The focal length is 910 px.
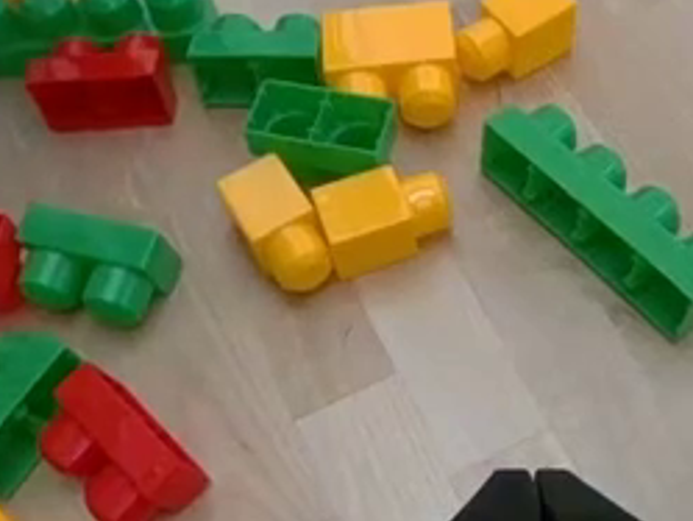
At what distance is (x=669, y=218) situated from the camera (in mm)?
377

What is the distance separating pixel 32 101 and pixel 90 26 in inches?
2.05

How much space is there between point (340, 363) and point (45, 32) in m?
0.235

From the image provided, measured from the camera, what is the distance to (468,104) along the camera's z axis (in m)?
0.454

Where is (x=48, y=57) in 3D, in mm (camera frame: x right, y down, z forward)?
(-143, -97, 467)

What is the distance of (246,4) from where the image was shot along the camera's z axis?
1.679 ft

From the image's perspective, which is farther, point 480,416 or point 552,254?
point 552,254

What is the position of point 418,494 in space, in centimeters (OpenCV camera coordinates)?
(3.0, 9.4, 35.4)

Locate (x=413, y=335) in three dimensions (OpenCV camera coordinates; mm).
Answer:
(30, 33, 392)

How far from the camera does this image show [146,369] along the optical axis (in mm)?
402

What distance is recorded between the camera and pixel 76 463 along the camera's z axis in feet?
1.184

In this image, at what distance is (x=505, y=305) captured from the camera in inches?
15.48

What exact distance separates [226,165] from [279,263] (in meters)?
0.085

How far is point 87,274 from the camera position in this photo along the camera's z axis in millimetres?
409

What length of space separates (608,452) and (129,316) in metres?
0.210

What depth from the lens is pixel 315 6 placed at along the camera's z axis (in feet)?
1.652

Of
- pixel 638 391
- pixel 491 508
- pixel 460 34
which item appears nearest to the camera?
pixel 491 508

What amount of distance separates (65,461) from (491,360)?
0.177 metres

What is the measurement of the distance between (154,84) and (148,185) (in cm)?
4.8

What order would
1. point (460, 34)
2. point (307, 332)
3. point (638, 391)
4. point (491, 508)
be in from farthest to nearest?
point (460, 34), point (307, 332), point (638, 391), point (491, 508)

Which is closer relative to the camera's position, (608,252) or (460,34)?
(608,252)

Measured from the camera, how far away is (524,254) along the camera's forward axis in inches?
15.96

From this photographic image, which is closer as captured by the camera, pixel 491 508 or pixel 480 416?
pixel 491 508
